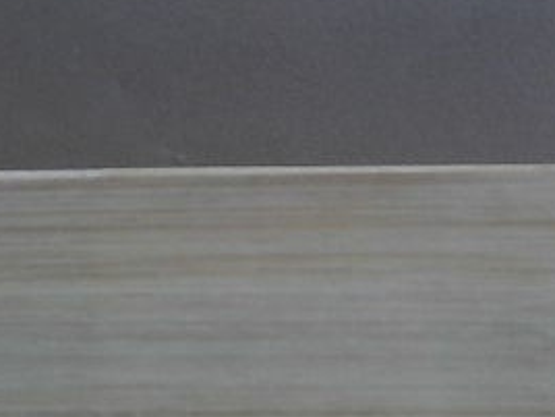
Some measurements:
<question>If I'm looking through this camera, how far away is the surface at <369, 306>?</question>
<answer>169mm</answer>
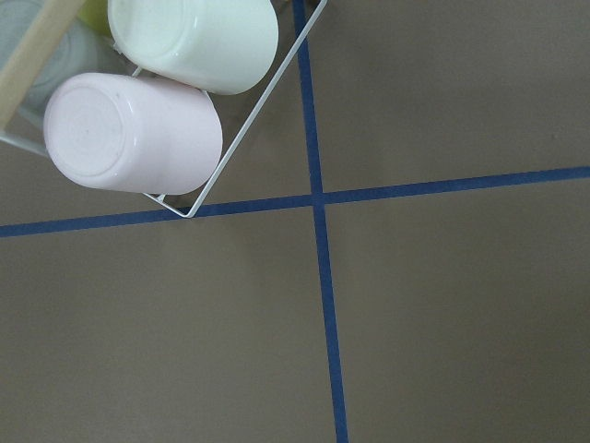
<question>If I'm looking through this camera, how far away is the surface at <173, 115>?</question>
<answer>238mm</answer>
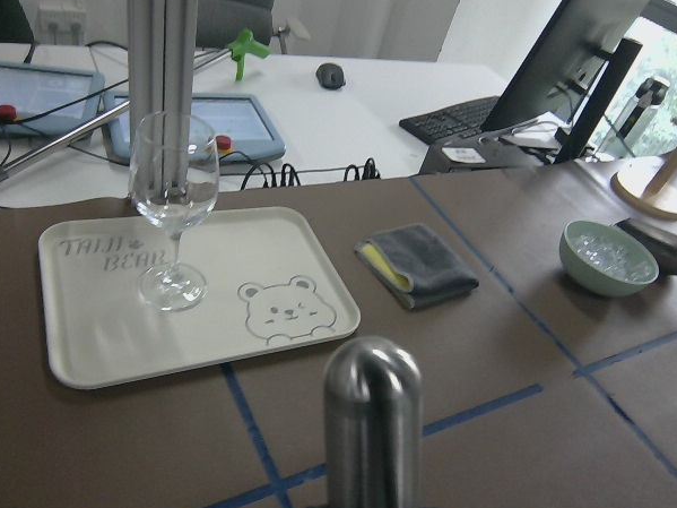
<question>If I'm looking through this camera, how far away is the surface at <286, 428>?</question>
<answer>475mm</answer>
